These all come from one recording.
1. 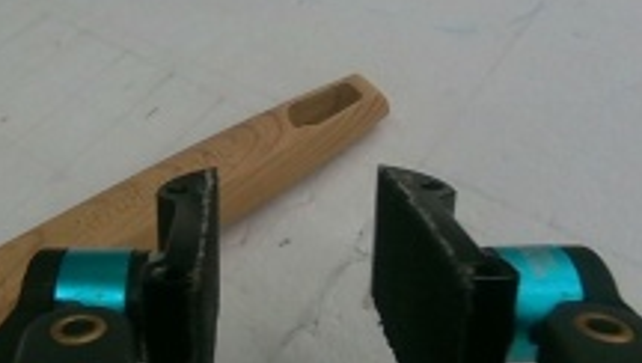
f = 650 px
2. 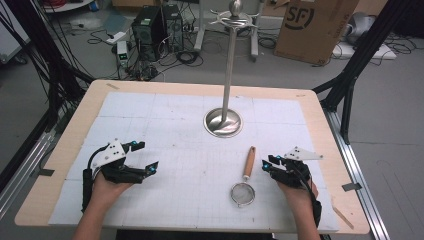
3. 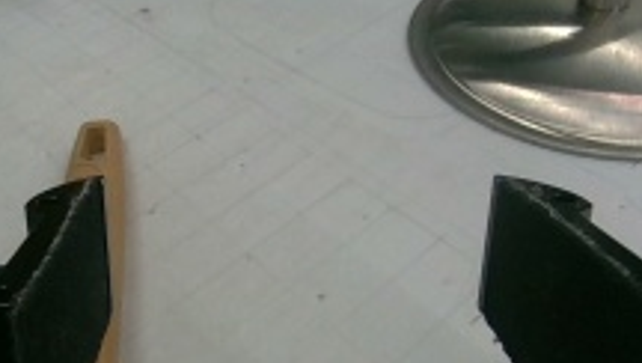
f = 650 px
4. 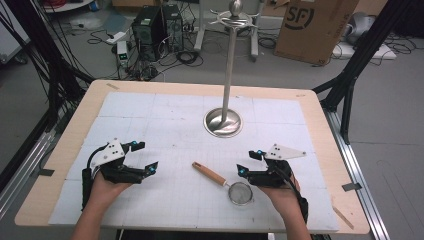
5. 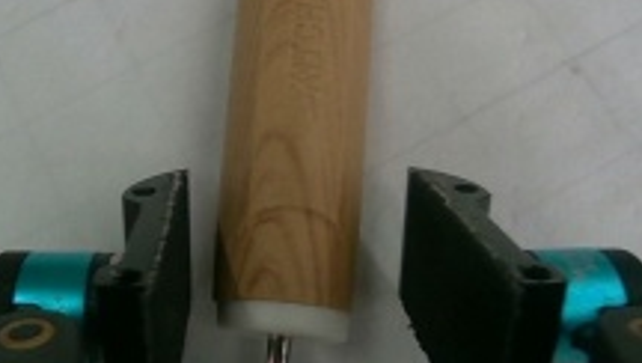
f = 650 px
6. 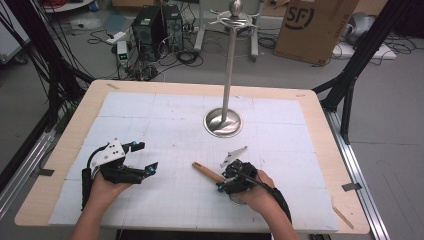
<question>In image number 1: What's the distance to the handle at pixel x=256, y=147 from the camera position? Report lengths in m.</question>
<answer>Roughly 0.157 m from the viewpoint.</answer>
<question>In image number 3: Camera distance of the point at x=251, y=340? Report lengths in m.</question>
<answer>0.185 m or so.</answer>
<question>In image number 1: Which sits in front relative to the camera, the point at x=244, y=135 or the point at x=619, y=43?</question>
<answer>The point at x=244, y=135 is closer to the camera.</answer>
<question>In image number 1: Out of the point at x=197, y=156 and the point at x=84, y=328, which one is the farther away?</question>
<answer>the point at x=197, y=156</answer>
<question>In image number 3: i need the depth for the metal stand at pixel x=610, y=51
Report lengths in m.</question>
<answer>About 0.264 m.</answer>
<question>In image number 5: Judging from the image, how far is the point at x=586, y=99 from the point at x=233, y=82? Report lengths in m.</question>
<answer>I get 0.064 m.</answer>
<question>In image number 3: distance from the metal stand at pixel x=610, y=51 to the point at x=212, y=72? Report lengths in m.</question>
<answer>Close to 0.158 m.</answer>
